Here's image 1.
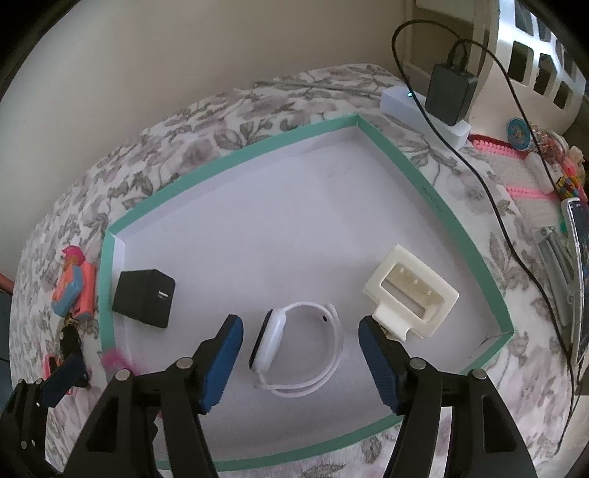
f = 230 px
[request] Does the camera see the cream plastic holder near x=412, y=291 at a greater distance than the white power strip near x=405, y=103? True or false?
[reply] False.
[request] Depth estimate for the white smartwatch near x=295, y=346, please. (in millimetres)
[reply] 140
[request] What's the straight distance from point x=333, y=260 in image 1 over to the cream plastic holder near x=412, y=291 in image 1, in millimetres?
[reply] 60
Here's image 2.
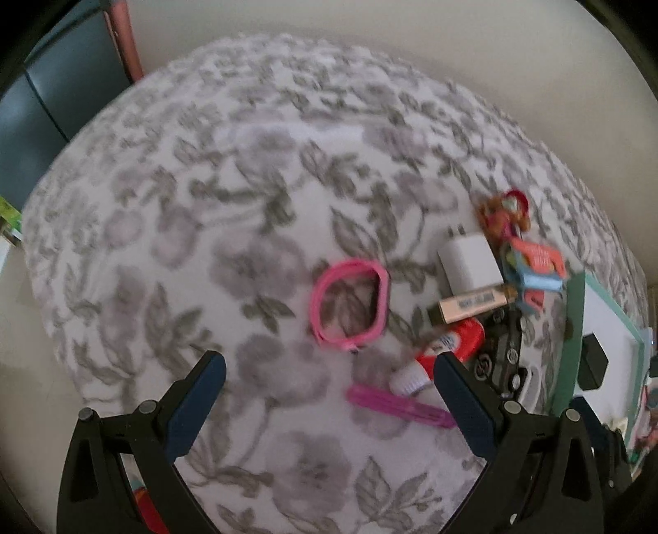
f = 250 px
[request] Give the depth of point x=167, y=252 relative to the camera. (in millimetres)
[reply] 179
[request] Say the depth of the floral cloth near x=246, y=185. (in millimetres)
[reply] 202
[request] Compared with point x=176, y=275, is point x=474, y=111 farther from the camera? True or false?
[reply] True.
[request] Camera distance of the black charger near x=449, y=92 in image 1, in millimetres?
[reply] 141
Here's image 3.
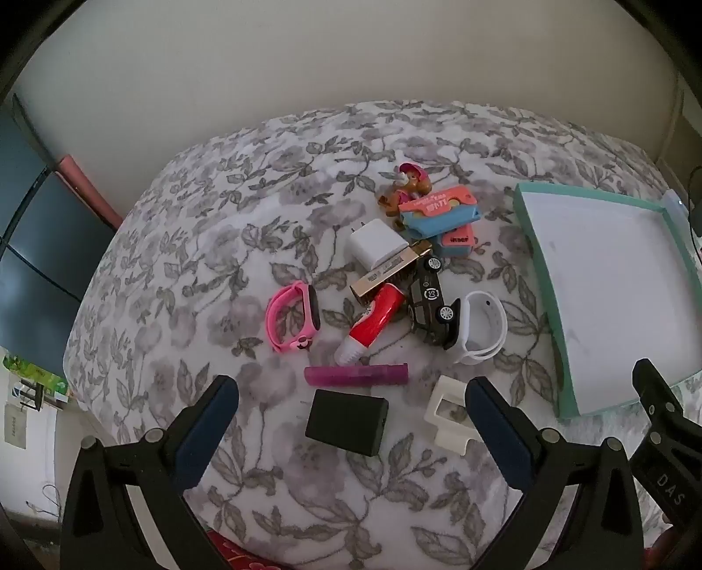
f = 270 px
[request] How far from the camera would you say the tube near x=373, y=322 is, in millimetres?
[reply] 206
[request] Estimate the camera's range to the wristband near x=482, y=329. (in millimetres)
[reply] 202
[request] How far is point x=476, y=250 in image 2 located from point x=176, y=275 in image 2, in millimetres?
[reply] 233
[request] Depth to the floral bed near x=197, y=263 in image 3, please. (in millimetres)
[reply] 321
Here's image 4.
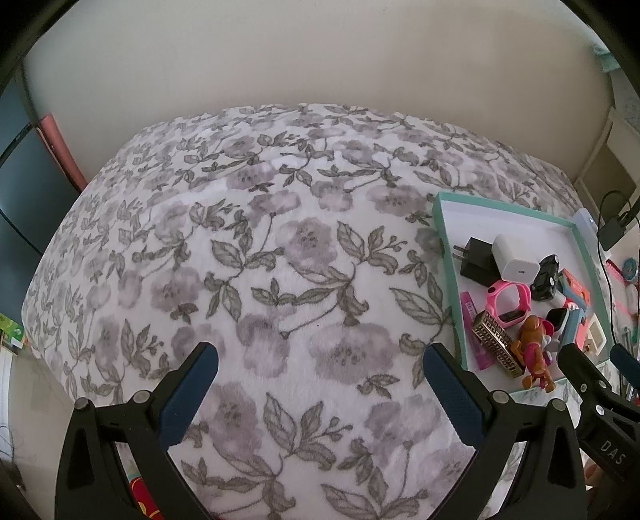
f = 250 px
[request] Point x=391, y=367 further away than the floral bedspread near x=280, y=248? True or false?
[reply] False.
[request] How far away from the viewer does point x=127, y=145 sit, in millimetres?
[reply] 501
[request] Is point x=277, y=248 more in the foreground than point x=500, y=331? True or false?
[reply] False.
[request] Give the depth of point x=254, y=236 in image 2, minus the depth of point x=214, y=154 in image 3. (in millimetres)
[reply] -307
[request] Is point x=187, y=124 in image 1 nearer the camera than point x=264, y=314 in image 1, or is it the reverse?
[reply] point x=264, y=314 in image 1
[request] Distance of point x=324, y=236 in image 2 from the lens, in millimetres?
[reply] 190
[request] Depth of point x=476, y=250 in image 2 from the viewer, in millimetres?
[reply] 167
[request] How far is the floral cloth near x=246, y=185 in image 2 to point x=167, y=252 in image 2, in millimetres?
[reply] 89
